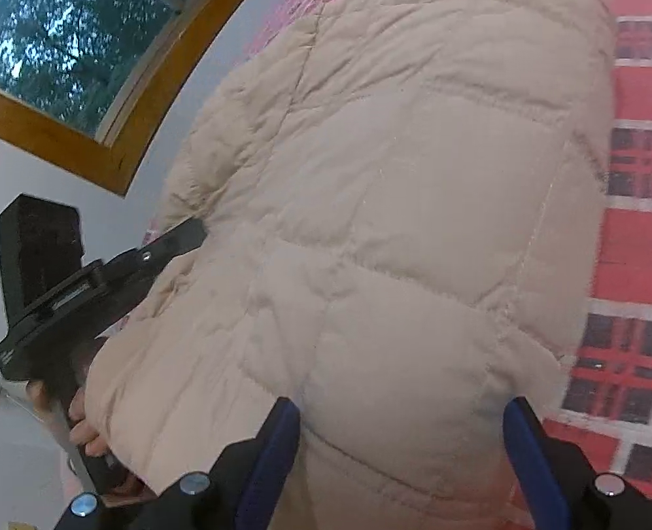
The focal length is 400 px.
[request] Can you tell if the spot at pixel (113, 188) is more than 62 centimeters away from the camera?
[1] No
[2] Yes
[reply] [2]
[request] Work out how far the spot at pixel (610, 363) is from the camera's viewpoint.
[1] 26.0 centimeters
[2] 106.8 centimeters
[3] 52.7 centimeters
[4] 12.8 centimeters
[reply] [4]
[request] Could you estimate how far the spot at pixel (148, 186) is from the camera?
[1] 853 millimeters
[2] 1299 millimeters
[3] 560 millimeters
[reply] [2]
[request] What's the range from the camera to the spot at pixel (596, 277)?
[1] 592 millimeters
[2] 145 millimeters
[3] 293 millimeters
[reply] [2]
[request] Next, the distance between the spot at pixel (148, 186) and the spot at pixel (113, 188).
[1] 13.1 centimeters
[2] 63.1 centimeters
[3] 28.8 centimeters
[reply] [1]
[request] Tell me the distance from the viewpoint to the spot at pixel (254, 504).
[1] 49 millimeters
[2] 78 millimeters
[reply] [2]
